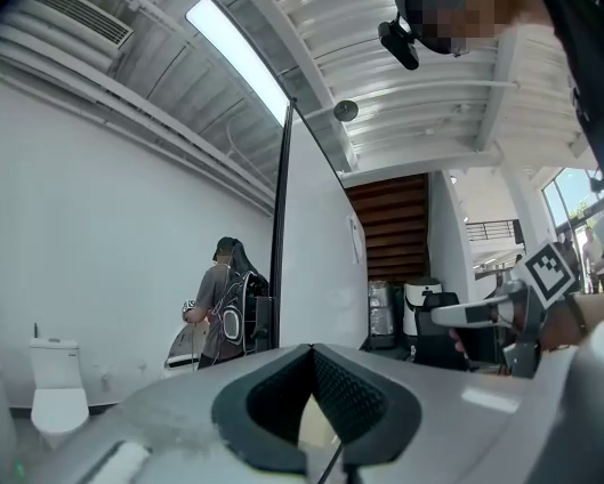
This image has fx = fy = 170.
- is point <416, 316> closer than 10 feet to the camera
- Yep.
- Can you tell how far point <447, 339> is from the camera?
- 3.6 feet.
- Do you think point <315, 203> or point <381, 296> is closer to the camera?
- Point <315, 203>.
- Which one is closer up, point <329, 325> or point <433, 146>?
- Point <329, 325>.
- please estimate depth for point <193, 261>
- 6.2 feet.
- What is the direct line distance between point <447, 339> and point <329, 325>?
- 4.8 feet.
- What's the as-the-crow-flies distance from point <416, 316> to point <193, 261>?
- 8.3 feet.
